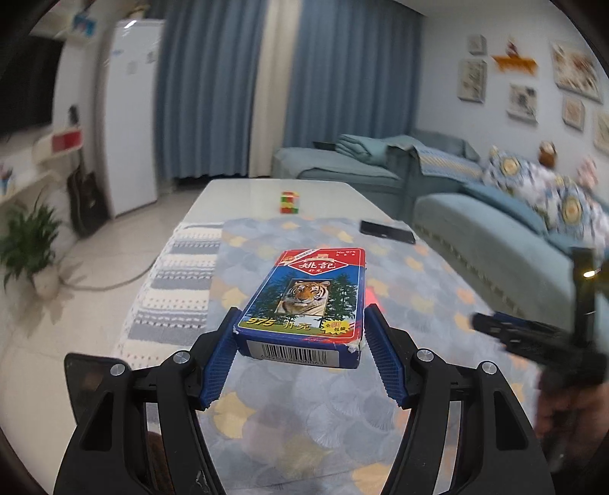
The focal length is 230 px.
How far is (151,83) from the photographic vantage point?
1.191 meters

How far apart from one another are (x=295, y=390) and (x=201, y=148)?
2.219 m

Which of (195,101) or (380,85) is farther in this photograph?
(380,85)

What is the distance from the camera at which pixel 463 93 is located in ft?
4.802

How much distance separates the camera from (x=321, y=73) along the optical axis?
1.787m

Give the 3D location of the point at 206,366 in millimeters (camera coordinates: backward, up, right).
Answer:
(-73, -42, -36)

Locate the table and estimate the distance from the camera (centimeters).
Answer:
[438, 267], 51.8 centimeters

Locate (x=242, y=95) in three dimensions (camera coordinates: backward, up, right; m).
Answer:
(-1.728, 1.415, -0.565)

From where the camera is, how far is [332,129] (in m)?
2.106

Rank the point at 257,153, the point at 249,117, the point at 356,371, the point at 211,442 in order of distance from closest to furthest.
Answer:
the point at 211,442, the point at 356,371, the point at 249,117, the point at 257,153

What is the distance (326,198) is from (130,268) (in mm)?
1073

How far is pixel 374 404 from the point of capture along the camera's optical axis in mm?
229

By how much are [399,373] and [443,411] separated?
23mm

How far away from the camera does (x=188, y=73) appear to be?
146.0 centimetres

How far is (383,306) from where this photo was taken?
0.388 metres

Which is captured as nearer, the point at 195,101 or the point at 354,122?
the point at 195,101

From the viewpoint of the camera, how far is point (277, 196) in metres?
0.866

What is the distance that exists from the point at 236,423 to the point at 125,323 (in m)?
0.245
